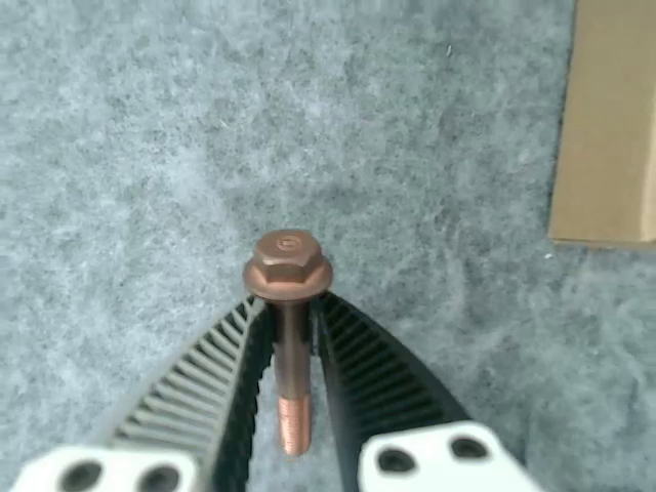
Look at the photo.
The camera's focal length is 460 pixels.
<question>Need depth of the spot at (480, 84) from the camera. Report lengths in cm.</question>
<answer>14.0 cm.</answer>
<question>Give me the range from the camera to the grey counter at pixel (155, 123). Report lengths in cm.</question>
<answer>13.7 cm.</answer>
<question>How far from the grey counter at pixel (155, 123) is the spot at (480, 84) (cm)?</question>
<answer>9.8 cm.</answer>
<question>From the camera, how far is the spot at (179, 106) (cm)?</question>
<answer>13.7 cm.</answer>
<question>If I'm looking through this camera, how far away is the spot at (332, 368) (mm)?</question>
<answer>99 mm.</answer>
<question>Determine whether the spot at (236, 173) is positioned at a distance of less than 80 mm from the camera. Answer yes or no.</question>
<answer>No.</answer>
